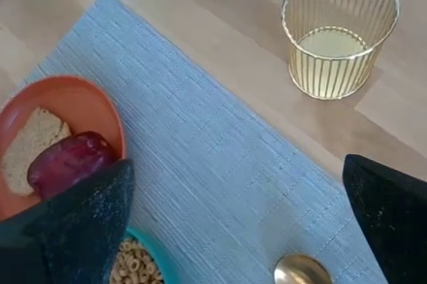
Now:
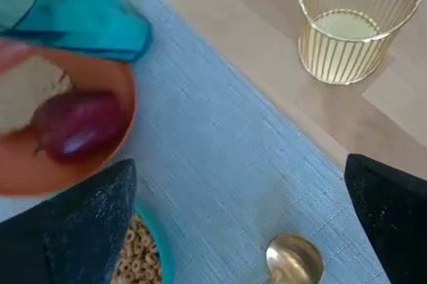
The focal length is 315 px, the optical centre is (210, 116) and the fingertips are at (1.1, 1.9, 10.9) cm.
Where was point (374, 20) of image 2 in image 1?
[359, 36]
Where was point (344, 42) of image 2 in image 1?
[329, 60]
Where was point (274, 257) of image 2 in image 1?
[282, 278]
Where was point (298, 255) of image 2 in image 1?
[305, 274]
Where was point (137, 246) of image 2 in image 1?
[142, 274]
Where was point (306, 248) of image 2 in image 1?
[313, 267]
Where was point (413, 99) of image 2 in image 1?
[407, 108]
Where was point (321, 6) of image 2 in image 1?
[307, 25]
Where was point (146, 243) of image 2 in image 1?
[151, 271]
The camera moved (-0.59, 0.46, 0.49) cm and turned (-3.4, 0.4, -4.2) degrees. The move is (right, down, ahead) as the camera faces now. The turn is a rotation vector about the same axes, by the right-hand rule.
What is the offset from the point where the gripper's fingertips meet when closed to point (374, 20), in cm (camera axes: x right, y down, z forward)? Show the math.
Match in image 1: (359, 36)
Lens distortion: small
With the camera's turn undone = (359, 36) rotated by (3.4, -0.4, 4.2) degrees = (365, 27)
Parallax in x = 365 - 374 = -9 px, too small to triangulate
Estimated depth ~ 29.5 cm
Right of the camera ~ 15.5 cm
Down from the camera ~ -9.1 cm
From the fingertips = (right, down, depth) - fingertips = (15.5, -9.1, 29.5) - (1.1, 1.9, 10.9) = (14.4, -11.0, 18.6) cm
Would the fingertips close on that exact spot? no
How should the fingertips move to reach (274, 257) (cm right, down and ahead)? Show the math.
Match in image 1: (282, 278)
Lens distortion: small
With the camera's turn undone = (282, 278) rotated by (3.4, -0.4, 4.2) degrees = (267, 259)
Parallax in x = 267 - 274 = -7 px, too small to triangulate
Estimated depth ~ 27.5 cm
Right of the camera = (x - centre x) * depth / focal length = (274 - 210) * 27.5 / 315 = 5.6 cm
Down from the camera = (y - centre y) * depth / focal length = (257 - 116) * 27.5 / 315 = 12.3 cm
From the fingertips = (right, down, depth) - fingertips = (5.6, 12.3, 27.5) - (1.1, 1.9, 10.9) = (4.5, 10.4, 16.6) cm
Would the fingertips close on that exact spot? no
